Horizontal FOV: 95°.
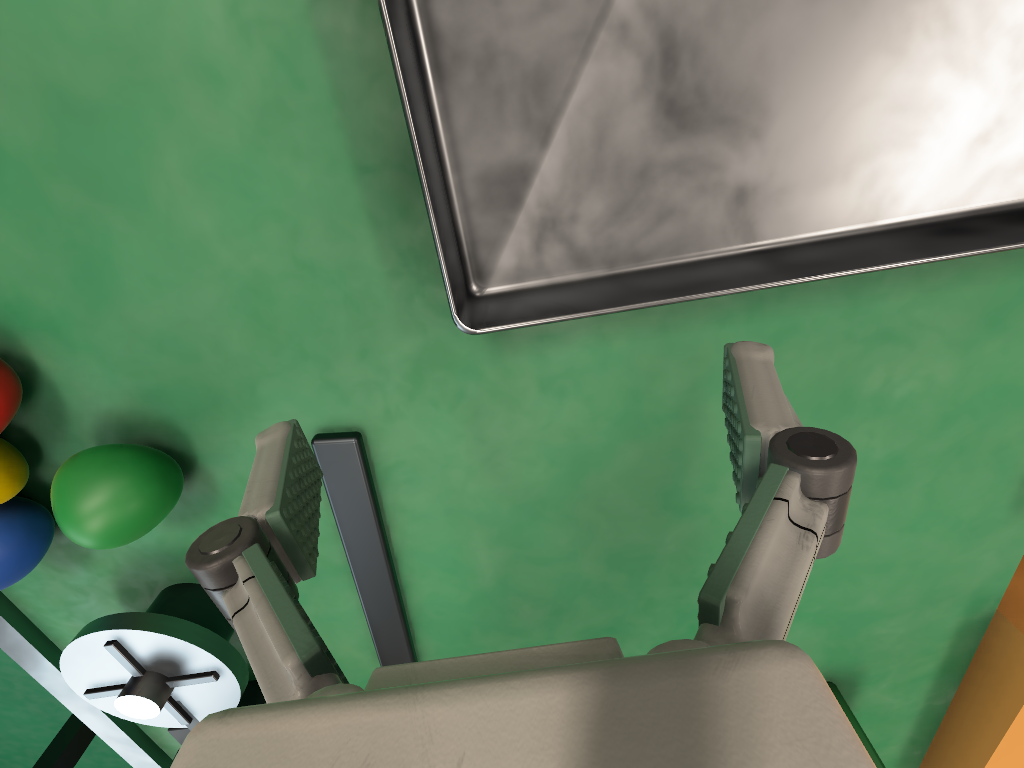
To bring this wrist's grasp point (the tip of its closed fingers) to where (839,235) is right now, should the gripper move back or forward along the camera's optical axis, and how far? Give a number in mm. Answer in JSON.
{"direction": "forward", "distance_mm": 117}

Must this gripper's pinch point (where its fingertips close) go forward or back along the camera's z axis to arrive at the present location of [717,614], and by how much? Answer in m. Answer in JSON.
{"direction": "back", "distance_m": 0.083}

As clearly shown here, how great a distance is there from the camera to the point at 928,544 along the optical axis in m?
0.403

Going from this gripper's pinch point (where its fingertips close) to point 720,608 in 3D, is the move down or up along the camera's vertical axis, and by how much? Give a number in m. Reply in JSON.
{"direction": "down", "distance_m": 0.026}

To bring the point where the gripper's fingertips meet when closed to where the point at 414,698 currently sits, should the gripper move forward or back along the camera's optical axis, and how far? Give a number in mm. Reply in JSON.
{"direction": "back", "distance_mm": 102}

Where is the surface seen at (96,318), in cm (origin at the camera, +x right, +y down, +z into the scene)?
(-26.1, -4.1, 29.5)

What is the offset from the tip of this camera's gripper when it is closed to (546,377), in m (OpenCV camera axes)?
(0.024, -0.014, 0.162)

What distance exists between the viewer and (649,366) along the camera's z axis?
31.8 cm

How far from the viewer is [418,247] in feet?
0.912

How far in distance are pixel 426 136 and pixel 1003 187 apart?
1.053ft

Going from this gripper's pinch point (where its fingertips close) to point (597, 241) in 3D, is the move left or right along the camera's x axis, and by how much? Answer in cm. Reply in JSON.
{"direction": "right", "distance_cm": 5.1}

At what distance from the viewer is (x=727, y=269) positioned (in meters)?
0.262

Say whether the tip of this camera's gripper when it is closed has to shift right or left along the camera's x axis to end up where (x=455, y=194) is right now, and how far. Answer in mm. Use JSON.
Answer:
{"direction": "left", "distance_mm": 31}

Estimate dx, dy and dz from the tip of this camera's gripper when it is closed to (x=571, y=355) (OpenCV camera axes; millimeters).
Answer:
(40, -28, 155)

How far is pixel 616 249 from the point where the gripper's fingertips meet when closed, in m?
0.162

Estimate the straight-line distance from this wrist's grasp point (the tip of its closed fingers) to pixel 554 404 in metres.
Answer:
0.175

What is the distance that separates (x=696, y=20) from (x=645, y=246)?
107mm

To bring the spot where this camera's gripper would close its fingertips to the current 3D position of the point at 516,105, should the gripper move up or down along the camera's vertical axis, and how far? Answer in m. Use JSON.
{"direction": "up", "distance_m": 0.153}

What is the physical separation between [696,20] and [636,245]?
0.353 ft

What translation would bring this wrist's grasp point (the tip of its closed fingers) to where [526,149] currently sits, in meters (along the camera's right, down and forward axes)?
(0.008, -0.135, 0.094)
